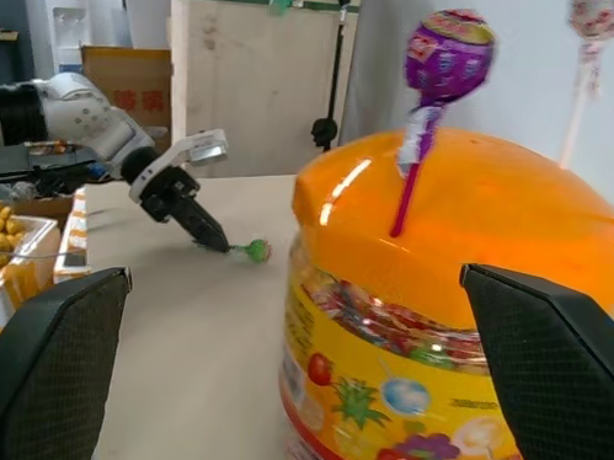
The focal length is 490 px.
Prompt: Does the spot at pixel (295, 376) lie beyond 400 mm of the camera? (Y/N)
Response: N

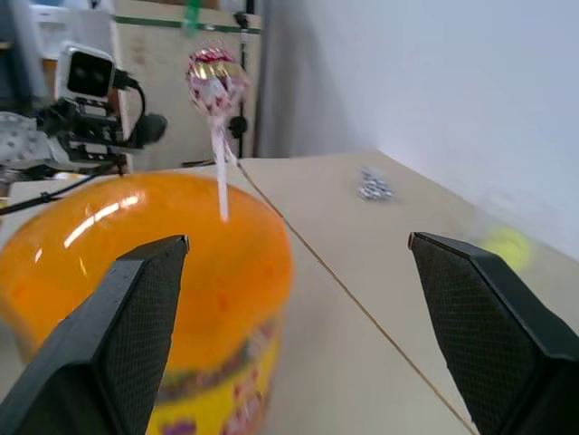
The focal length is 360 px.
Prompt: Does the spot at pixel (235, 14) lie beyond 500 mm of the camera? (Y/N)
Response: Y

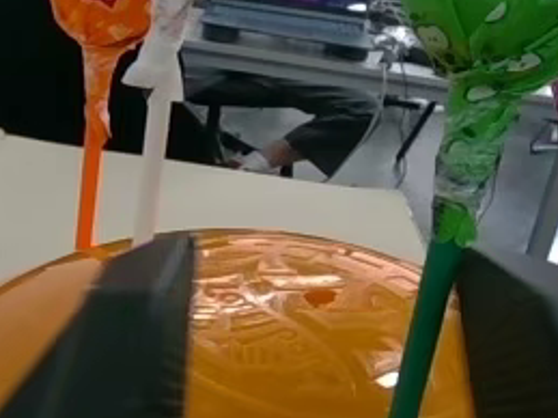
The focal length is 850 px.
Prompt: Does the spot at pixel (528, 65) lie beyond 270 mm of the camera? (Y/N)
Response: N

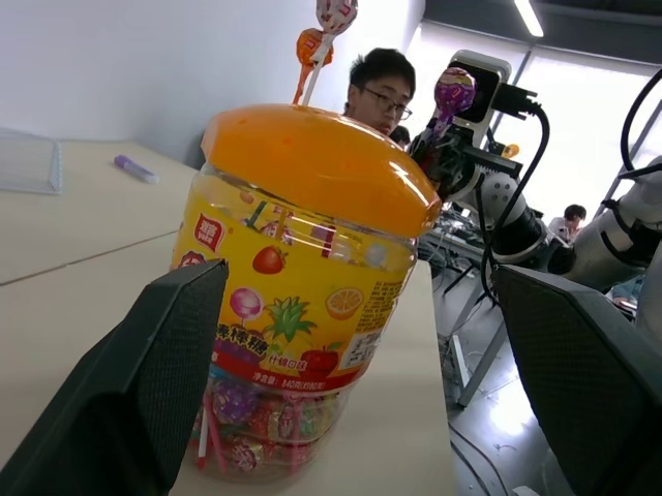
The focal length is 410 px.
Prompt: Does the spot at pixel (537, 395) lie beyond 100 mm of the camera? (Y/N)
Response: N

